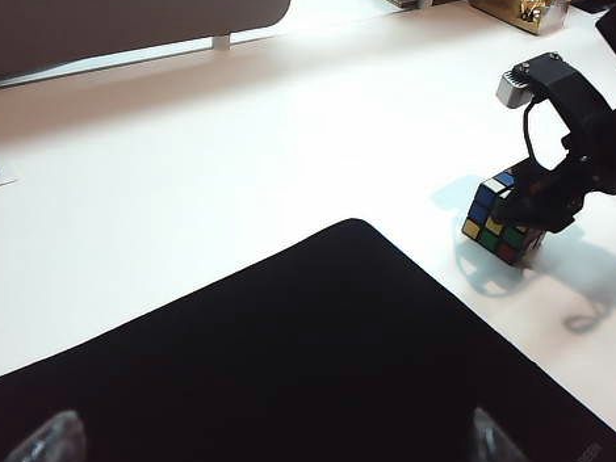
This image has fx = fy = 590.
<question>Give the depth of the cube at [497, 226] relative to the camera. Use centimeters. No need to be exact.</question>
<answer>53cm</answer>
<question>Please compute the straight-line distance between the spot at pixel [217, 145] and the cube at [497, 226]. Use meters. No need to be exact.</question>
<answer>0.29m</answer>
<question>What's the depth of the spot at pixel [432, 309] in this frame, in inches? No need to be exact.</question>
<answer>19in</answer>
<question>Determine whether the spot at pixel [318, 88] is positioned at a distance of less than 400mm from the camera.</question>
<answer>no</answer>
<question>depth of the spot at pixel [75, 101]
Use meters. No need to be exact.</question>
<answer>0.64m</answer>
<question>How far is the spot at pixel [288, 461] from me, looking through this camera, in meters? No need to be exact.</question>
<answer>0.37m</answer>
